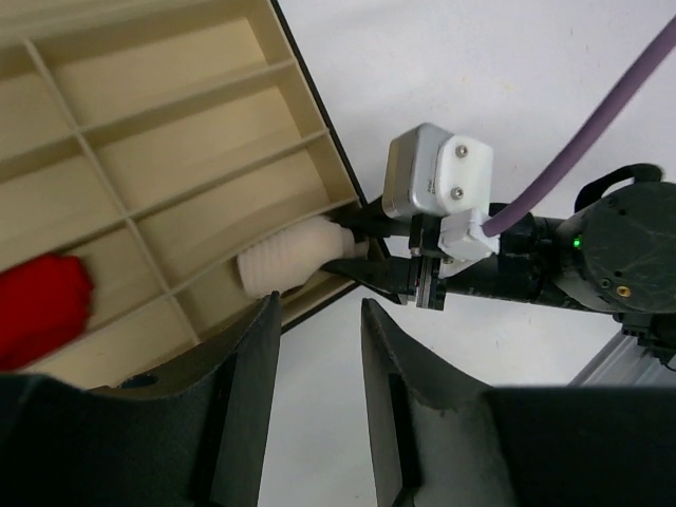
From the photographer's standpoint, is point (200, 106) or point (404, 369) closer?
point (404, 369)

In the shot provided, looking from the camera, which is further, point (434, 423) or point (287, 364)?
point (287, 364)

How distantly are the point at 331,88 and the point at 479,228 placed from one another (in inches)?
10.56

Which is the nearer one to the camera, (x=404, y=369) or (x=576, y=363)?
(x=404, y=369)

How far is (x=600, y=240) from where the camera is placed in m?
0.179

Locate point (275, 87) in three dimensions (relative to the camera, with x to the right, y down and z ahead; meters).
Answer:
(-0.053, -0.146, 0.356)

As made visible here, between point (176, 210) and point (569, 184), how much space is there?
48.3cm

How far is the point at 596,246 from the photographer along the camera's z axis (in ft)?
0.588

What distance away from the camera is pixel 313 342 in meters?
0.371

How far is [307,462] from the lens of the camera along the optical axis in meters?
0.367

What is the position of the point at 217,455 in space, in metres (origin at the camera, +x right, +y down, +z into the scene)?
(-0.021, 0.035, 0.072)

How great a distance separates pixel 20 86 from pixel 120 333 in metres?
0.179

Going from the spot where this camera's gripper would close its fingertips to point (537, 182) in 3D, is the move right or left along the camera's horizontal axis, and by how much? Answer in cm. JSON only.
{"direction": "right", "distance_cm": 8.1}

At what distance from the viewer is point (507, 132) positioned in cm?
48.5

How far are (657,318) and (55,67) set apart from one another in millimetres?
415

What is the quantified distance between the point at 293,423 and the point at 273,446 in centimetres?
2.5

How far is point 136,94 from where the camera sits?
30.4 centimetres

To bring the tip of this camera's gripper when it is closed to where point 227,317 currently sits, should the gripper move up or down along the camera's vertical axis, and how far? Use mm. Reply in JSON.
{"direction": "down", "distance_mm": 32}

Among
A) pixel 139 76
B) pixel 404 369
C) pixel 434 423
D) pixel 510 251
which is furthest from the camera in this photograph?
pixel 139 76

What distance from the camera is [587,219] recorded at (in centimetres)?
18.4

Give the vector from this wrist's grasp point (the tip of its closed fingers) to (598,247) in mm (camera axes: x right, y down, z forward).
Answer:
(120, -21, 30)

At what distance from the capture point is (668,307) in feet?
0.550

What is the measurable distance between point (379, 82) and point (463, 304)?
24.7cm

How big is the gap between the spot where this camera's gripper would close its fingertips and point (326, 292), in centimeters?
17.7

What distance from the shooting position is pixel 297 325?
1.196 feet

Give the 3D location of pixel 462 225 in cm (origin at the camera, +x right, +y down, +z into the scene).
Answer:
(5.1, -1.3, 16.9)

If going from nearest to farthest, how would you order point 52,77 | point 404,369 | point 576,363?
point 404,369 → point 52,77 → point 576,363
